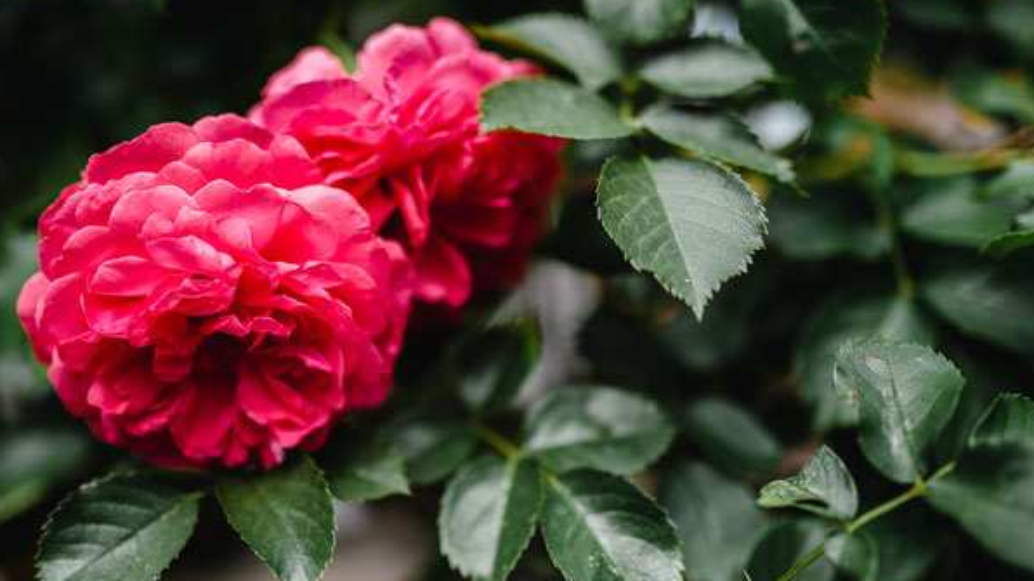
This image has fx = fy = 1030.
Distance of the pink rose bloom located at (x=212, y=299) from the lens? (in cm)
19.0

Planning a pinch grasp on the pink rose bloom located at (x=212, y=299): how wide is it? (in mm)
69

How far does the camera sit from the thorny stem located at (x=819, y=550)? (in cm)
18.8

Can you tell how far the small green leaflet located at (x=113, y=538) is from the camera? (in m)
0.200

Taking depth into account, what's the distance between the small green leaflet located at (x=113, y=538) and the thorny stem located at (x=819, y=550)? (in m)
0.133

